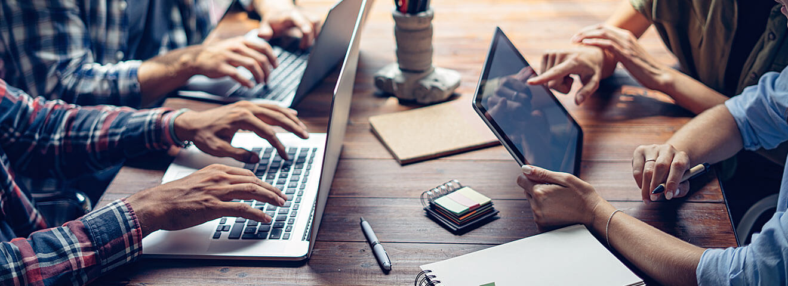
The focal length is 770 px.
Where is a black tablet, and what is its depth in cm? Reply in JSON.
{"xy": [526, 112], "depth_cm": 111.3}
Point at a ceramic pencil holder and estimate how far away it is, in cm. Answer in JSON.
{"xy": [416, 63], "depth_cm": 131.3}
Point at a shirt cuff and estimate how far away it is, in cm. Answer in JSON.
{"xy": [114, 234], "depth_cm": 96.0}
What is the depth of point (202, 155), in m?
1.19
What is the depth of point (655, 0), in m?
1.33
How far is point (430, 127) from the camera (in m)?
1.24
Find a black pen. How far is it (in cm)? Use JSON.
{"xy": [686, 176], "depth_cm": 106.7}
